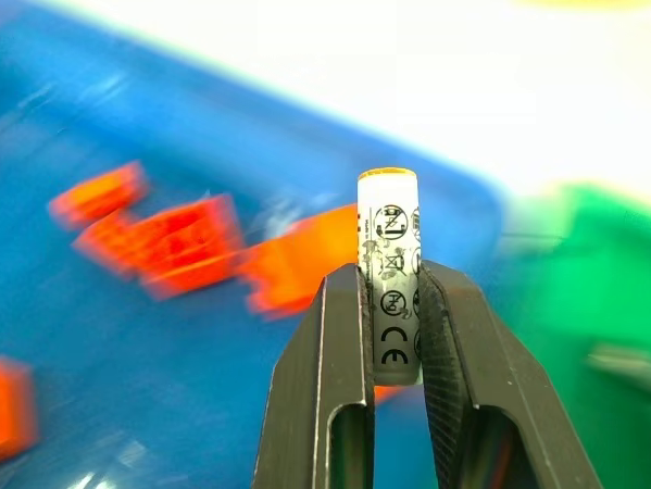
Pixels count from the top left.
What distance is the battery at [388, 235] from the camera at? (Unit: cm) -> 9.3 cm
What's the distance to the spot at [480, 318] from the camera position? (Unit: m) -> 0.070 m
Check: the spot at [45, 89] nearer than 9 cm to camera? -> no
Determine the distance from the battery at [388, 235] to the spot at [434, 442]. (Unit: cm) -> 4.2 cm
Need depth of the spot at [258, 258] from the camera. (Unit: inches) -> 6.9 in
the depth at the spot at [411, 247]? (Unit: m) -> 0.093 m
